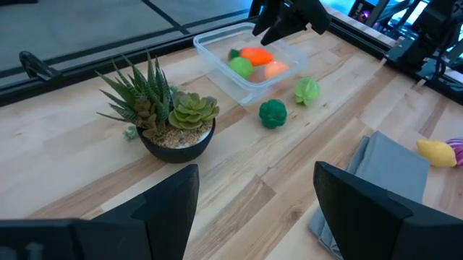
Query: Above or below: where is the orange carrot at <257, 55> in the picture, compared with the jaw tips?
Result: The orange carrot at <257, 55> appears above the jaw tips in the picture.
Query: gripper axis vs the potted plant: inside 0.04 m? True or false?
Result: False.
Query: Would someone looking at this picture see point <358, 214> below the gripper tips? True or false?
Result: True.
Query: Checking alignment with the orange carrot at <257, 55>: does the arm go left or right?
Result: In this image, the orange carrot at <257, 55> sits on the gripper's right.
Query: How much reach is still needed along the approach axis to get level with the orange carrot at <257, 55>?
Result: The along-axis distance from the fingertips to the orange carrot at <257, 55> works out to 0.414 m.
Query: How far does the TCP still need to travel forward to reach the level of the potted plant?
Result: The approach-axis offset between the TCP and the potted plant is 0.186 m.
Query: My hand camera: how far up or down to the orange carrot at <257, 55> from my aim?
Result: The gripper's vertical error to the orange carrot at <257, 55>, expressed in its own frame, is 0.040 m up.
